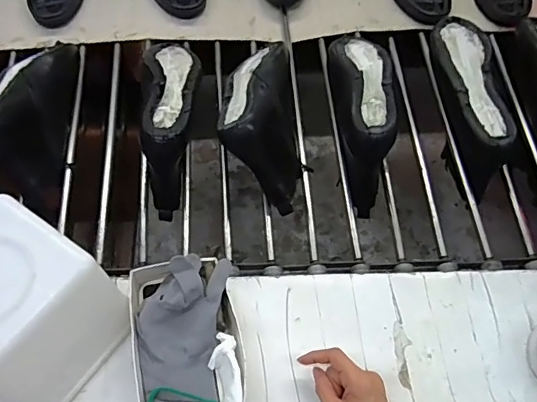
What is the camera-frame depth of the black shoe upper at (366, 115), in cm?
69.5
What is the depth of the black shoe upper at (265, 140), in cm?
68.0
